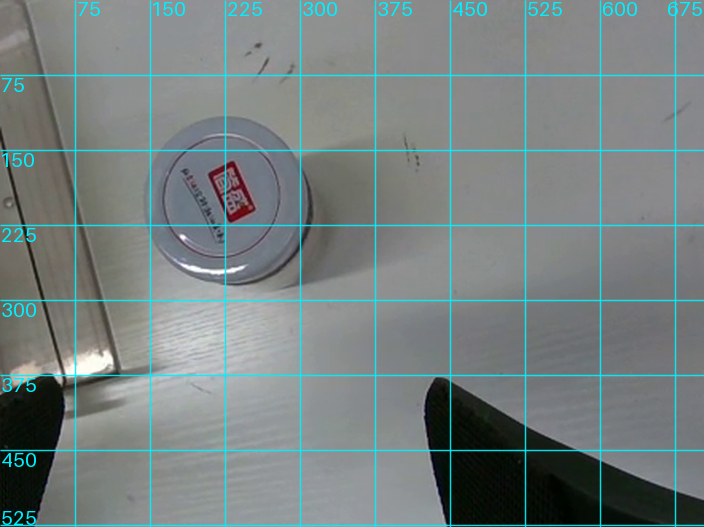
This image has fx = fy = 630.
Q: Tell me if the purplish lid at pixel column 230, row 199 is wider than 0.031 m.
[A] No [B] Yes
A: [B]
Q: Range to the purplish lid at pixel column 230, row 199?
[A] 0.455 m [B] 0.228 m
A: [B]
